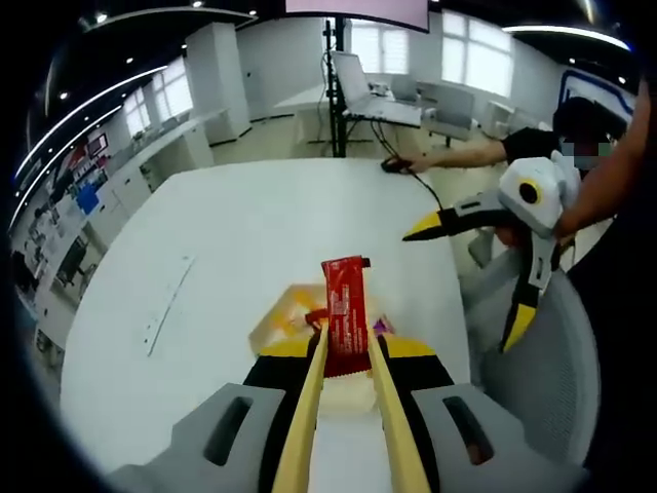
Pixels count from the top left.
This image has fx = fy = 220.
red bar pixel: <345, 313>
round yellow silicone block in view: NO.
